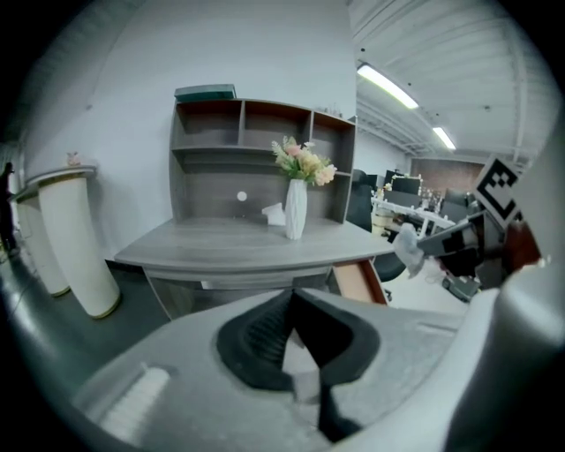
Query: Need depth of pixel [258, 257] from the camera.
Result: 379 mm
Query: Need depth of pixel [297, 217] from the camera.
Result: 474 mm
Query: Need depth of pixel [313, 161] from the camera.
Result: 419 mm
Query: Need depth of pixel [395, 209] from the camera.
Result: 2319 mm
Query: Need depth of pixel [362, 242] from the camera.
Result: 534 mm
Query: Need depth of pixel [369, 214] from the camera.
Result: 1262 mm
